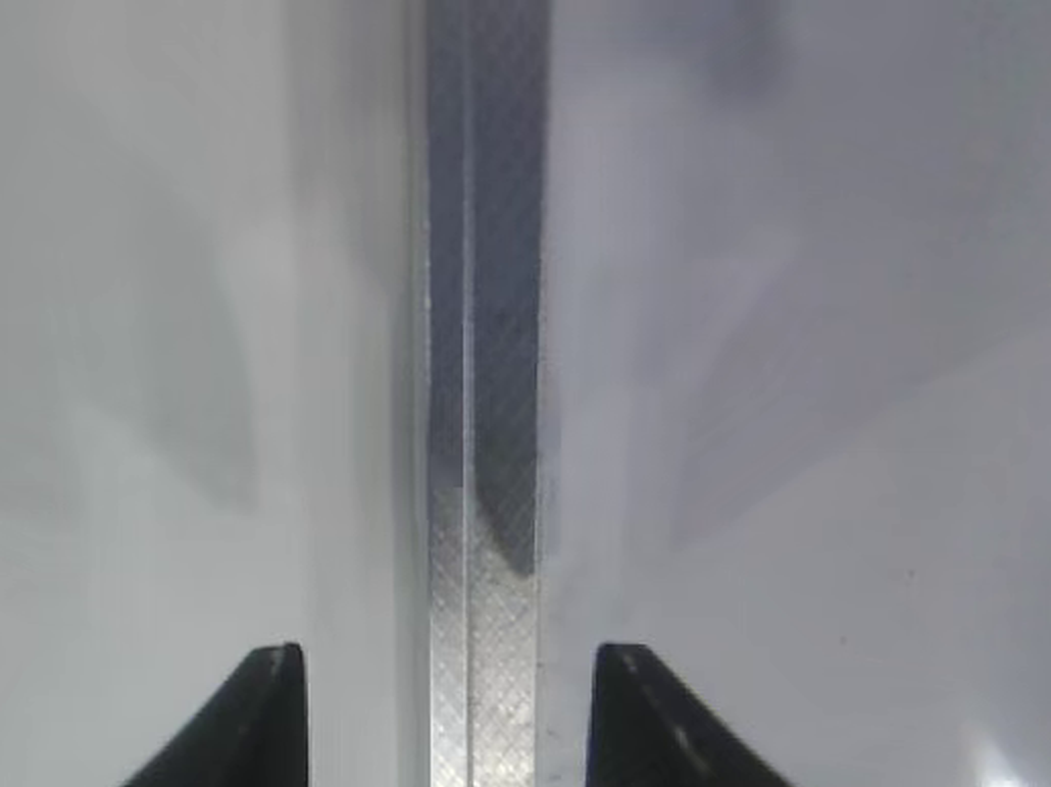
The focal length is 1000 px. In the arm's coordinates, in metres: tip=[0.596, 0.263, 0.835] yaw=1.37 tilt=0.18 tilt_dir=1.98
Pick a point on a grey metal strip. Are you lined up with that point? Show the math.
Grey metal strip: pixel (486, 43)
Spot straight below the gripper: (419, 616)
Gap right in the image ≈ 0.008 m
Gap up in the image ≈ 0.079 m
Image right, in the arm's axes = (cos(yaw), sin(yaw)) = (cos(1.37), sin(1.37)) = (0.199, 0.980)
Image up, in the arm's axes = (-sin(yaw), cos(yaw)) = (-0.980, 0.199)
Move = gap right × image right + gap up × image up = 0.008 × (0.199, 0.980) + 0.079 × (-0.980, 0.199) = (-0.076, 0.024) m
Target = tip + move = (0.596, 0.263) + (-0.076, 0.024) = (0.520, 0.287) m
Length of the move = √((-0.076)² + 0.024²) = 0.080 m
Lined up (within 0.02 m)? 0.080 ≥ 0.02, so no
